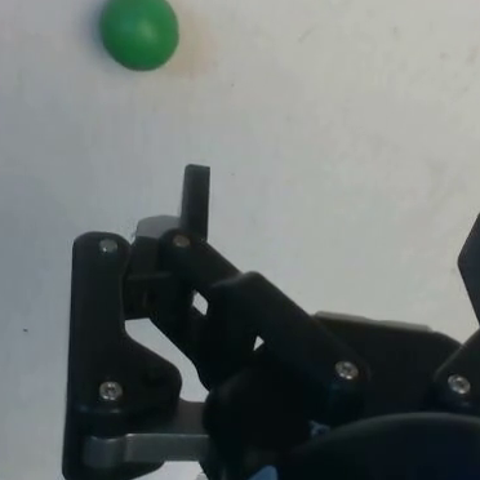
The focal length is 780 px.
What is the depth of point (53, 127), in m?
0.495
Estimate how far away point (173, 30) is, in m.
0.432
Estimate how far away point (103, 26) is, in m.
0.429
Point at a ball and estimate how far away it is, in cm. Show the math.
Location: (140, 27)
Endpoints: (98, 30), (178, 30)
Size in pixels = 178 - 98 = 80 px
Physical size: about 4.3 cm
Distance = focal length * physical size / size in pixels = 780 * 4.3 / 80 = 41.9 cm
